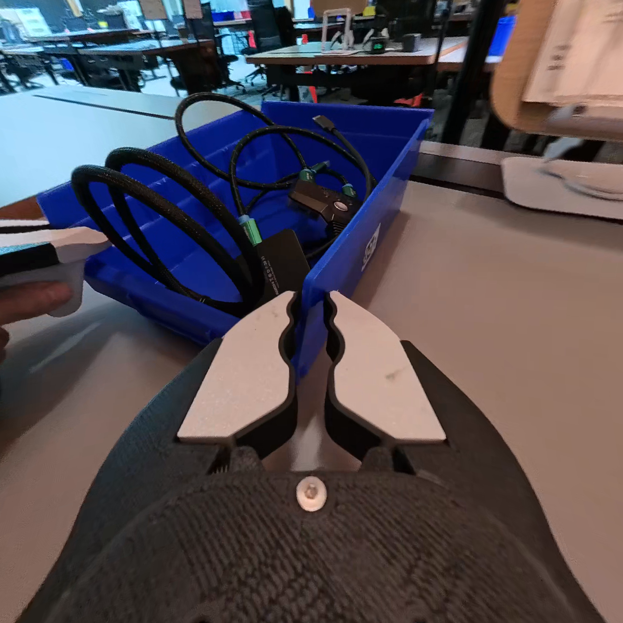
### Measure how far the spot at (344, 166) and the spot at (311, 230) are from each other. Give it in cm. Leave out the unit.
9.8

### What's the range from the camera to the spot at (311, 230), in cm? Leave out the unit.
29.7

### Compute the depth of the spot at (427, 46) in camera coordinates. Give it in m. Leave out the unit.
1.364

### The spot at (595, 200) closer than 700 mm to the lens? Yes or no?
Yes

